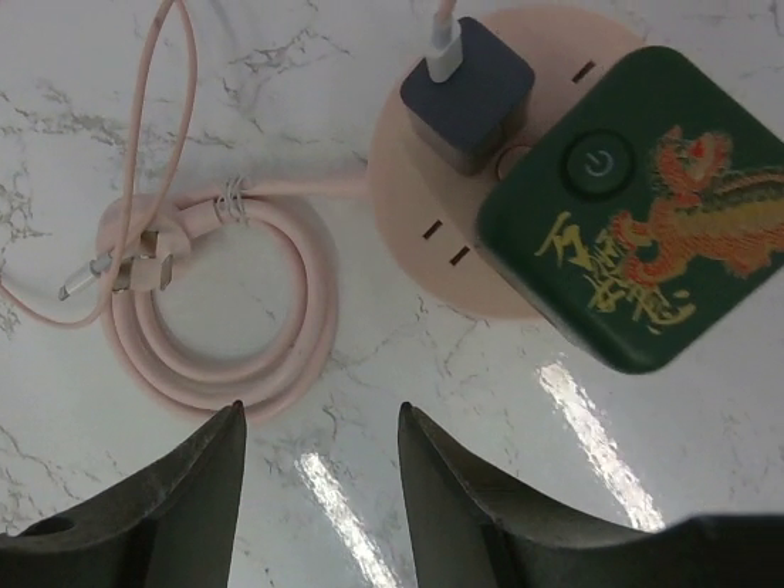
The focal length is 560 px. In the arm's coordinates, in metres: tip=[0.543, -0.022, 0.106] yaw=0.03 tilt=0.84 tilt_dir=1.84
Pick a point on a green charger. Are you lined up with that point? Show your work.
Green charger: pixel (642, 213)
Going straight down, the gripper lands at: (373, 381)
Offset right in the image ≈ 0.075 m
Offset up in the image ≈ 0.050 m
Image right, in the arm's axes = (cos(yaw), sin(yaw)) = (cos(0.03), sin(0.03)) = (1.000, 0.030)
Image up, in the arm's axes = (-sin(yaw), cos(yaw)) = (-0.030, 1.000)
Move = offset right · image right + offset up · image up = 0.075 · (1.000, 0.030) + 0.050 · (-0.030, 1.000) = (0.073, 0.052) m
Goal = tip + move = (0.543, -0.022) + (0.073, 0.052) = (0.616, 0.030) m
Distance to move = √(0.073² + 0.052²) = 0.090 m
Lined up (within 0.02 m)? 0.090 ≥ 0.02, so no
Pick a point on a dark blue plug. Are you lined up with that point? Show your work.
Dark blue plug: pixel (465, 93)
Going straight down, the gripper lands at: (373, 381)
Offset right in the image ≈ 0.037 m
Offset up in the image ≈ 0.088 m
Image right, in the arm's axes = (cos(yaw), sin(yaw)) = (cos(0.03), sin(0.03)) = (1.000, 0.030)
Image up, in the arm's axes = (-sin(yaw), cos(yaw)) = (-0.030, 1.000)
Move = offset right · image right + offset up · image up = 0.037 · (1.000, 0.030) + 0.088 · (-0.030, 1.000) = (0.034, 0.089) m
Goal = tip + move = (0.543, -0.022) + (0.034, 0.089) = (0.577, 0.067) m
Distance to move = √(0.034² + 0.089²) = 0.095 m
Lined up (within 0.02 m)? 0.095 ≥ 0.02, so no
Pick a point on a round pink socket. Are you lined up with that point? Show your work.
Round pink socket: pixel (443, 227)
Going straight down, the gripper lands at: (373, 381)
Offset right in the image ≈ 0.030 m
Offset up in the image ≈ 0.057 m
Image right, in the arm's axes = (cos(yaw), sin(yaw)) = (cos(0.03), sin(0.03)) = (1.000, 0.030)
Image up, in the arm's axes = (-sin(yaw), cos(yaw)) = (-0.030, 1.000)
Move = offset right · image right + offset up · image up = 0.030 · (1.000, 0.030) + 0.057 · (-0.030, 1.000) = (0.028, 0.058) m
Goal = tip + move = (0.543, -0.022) + (0.028, 0.058) = (0.571, 0.036) m
Distance to move = √(0.028² + 0.058²) = 0.064 m
Lined up (within 0.02 m)? 0.064 ≥ 0.02, so no
